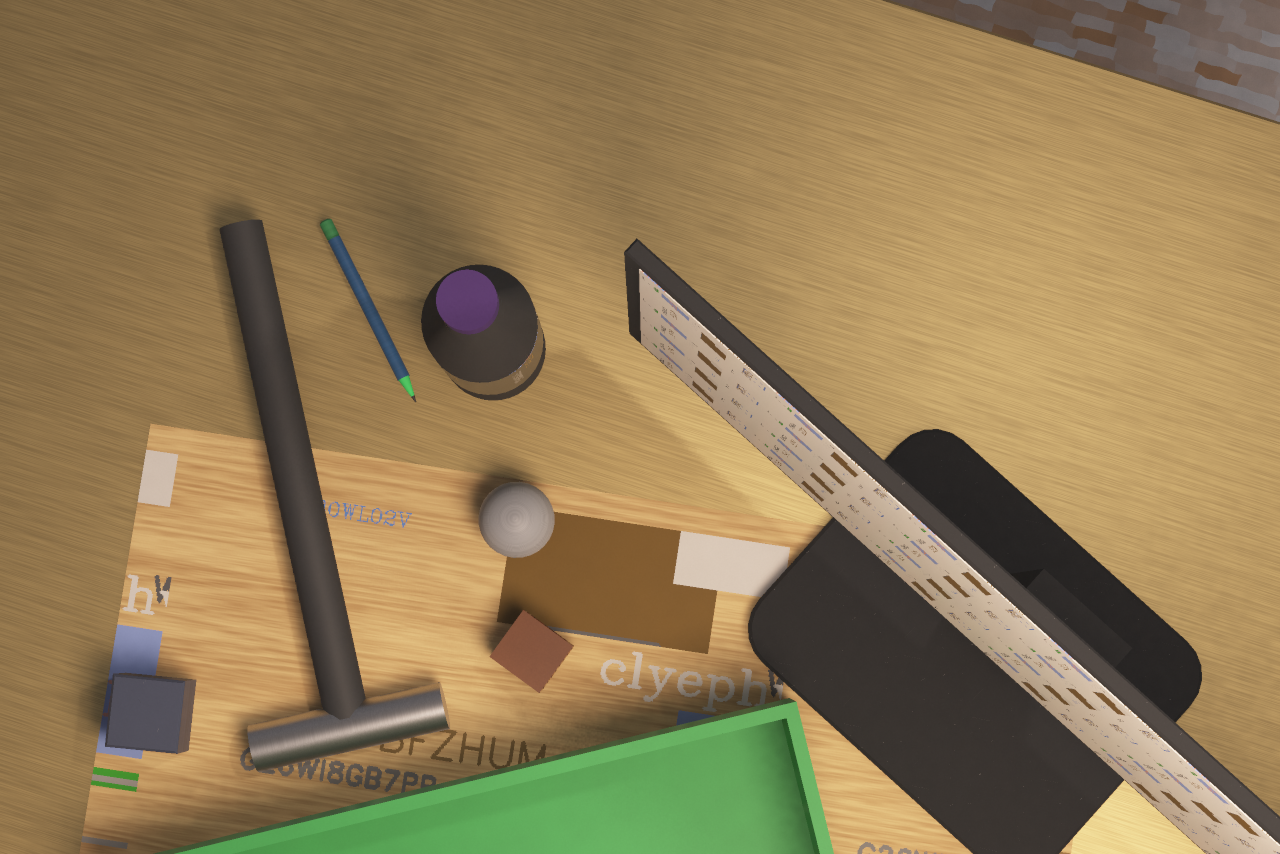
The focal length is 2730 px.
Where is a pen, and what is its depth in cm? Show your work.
Position in the image: (367, 305)
Edge pixels: (325, 220), (415, 401)
Size in pixels = sqrt((415 - 325)^2 + (401 - 220)^2) = 202 px
Physical size ≈ 11.6 cm
Distance = focal length * physical size / size in pixels = 2730 * 11.6 / 202 = 156.8 cm
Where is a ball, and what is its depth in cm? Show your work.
Position in the image: (516, 519)
Edge pixels: (479, 520), (554, 520)
Size in pixels = 554 - 479 = 75 px
Physical size ≈ 4.2 cm
Distance = focal length * physical size / size in pixels = 2730 * 4.2 / 75 = 152.9 cm
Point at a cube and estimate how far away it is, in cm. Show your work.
Position in the image: (150, 713)
Edge pixels: (109, 709), (191, 717)
Size in pixels = sqrt((191 - 109)^2 + (717 - 709)^2) = 82 px
Physical size ≈ 4.5 cm
Distance = focal length * physical size / size in pixels = 2730 * 4.5 / 82 = 149.8 cm
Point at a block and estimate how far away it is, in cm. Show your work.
Position in the image: (531, 651)
Edge pixels: (506, 633), (556, 669)
Size in pixels = sqrt((556 - 506)^2 + (669 - 633)^2) = 62 px
Physical size ≈ 3.5 cm
Distance = focal length * physical size / size in pixels = 2730 * 3.5 / 62 = 154.1 cm
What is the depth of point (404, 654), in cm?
155.2
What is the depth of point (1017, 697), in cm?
153.9
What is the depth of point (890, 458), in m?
1.550
